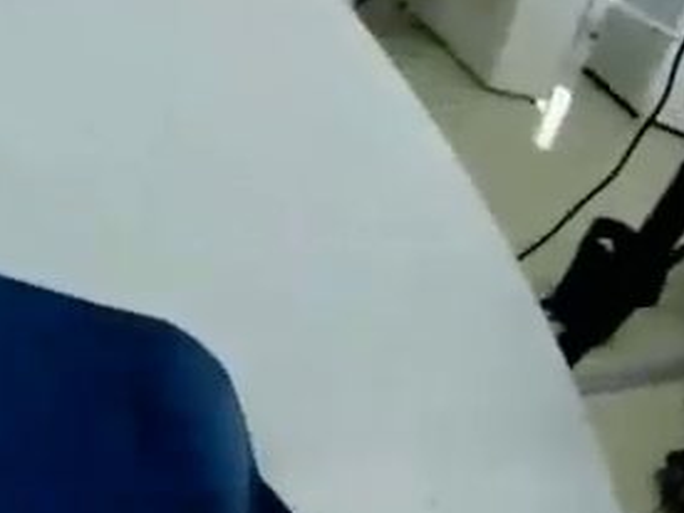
**Depth to the point at 206,249, please. In centimetres, please.**
23.4 cm

**At what distance from the camera does the point at 422,75 appear in centimetres?**
258.2 cm

**If I'm looking through this camera, how far away is the point at 65,325 in centimetres?**
17.5 cm

**What distance is the point at 543,144 from the camera at in centimetres?**
233.3 cm

**Is the point at 425,13 further back in the scene than the point at 241,385?**
yes

**Could you estimate how far the point at 313,283 is from the camera in centimetres?**
23.3 cm

**how far away is the point at 65,325 from the point at 422,75
In centimetres, please.**
264.4 cm

